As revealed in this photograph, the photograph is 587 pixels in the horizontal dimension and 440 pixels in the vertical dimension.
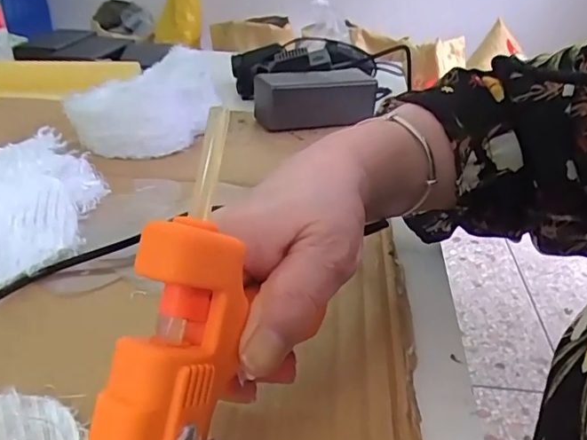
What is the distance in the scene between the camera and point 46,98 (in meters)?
0.671

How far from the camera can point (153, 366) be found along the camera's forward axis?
5.92 inches

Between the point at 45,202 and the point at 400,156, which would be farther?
the point at 45,202

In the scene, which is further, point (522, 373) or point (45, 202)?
point (522, 373)

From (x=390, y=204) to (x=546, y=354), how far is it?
136.6 cm

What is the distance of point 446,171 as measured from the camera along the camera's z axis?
296mm

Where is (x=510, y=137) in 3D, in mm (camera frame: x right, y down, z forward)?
(128, -49, 311)

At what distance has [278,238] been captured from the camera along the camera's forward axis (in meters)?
0.201

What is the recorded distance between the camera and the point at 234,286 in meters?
0.173

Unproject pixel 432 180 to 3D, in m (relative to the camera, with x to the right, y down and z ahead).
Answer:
(0.077, -0.022, 0.291)

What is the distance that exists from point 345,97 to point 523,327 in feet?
3.988

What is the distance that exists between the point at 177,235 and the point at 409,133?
17.6 cm

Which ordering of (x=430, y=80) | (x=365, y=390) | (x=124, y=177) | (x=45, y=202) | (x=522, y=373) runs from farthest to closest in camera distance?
1. (x=430, y=80)
2. (x=522, y=373)
3. (x=124, y=177)
4. (x=45, y=202)
5. (x=365, y=390)

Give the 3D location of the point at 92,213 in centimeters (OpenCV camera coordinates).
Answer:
(-14.9, -0.5, 39.4)

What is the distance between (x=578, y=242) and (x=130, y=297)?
270 mm

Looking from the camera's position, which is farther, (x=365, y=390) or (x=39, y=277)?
(x=39, y=277)

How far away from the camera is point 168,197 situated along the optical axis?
1.406ft

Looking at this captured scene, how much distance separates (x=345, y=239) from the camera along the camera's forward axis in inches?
8.12

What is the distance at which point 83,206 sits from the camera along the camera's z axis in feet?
1.298

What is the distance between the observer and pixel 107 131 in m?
0.482

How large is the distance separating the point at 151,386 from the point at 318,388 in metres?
0.118

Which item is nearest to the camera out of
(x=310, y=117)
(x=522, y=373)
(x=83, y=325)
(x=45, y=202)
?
(x=83, y=325)

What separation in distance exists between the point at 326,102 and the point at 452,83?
24.9 cm
